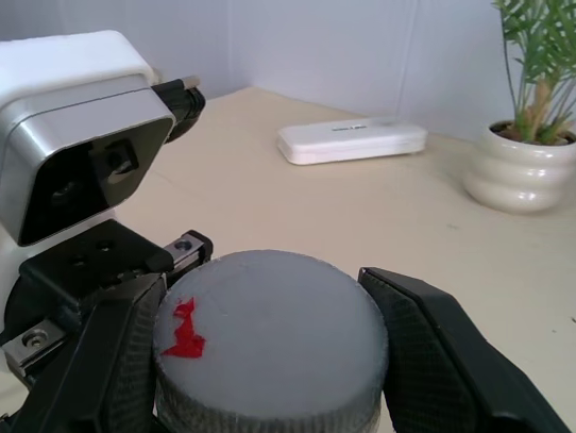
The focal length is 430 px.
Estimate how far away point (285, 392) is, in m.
0.074
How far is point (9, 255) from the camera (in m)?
0.128
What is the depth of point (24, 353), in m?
0.114
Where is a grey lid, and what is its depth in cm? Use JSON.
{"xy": [269, 337], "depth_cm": 8.3}
